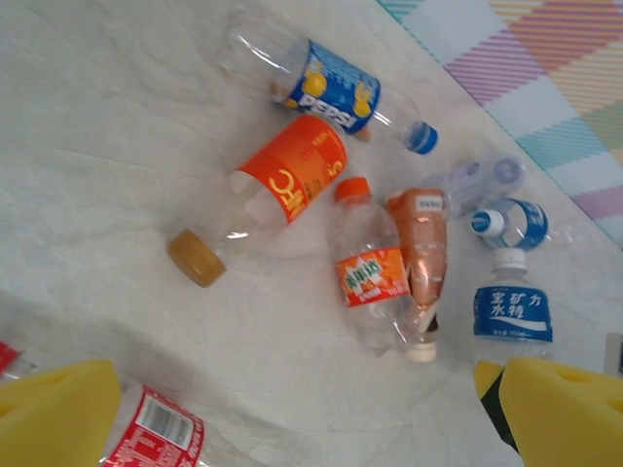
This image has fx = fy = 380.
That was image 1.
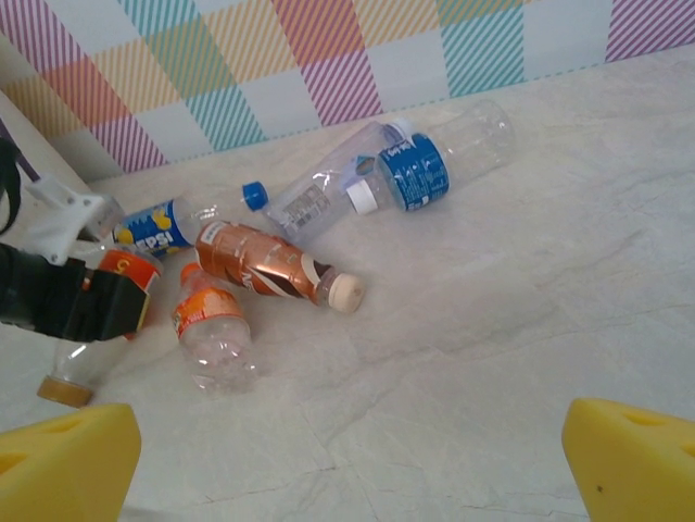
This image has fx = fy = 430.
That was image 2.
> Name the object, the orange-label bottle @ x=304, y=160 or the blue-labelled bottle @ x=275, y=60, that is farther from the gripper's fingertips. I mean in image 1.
blue-labelled bottle
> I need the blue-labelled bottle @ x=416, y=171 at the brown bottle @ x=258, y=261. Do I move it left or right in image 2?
left
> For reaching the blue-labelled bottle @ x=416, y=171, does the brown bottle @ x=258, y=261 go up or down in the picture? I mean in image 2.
up
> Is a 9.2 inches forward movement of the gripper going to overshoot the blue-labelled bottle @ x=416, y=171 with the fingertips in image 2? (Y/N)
N.
